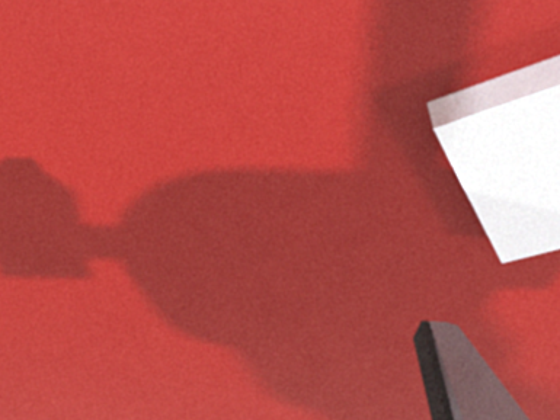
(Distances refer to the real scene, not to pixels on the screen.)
Going straight from the spot at <3, 169> to the spot at <499, 317> covers 6.2 inches.
The distance between the lens and the spot at <223, 205> is 7.0 inches.
Comparing the spot at <265, 329> with the spot at <416, 160>, the nearer to the camera is the spot at <416, 160>.
Between the spot at <101, 122> and the spot at <499, 317>, the one lying at greater depth is the spot at <499, 317>.
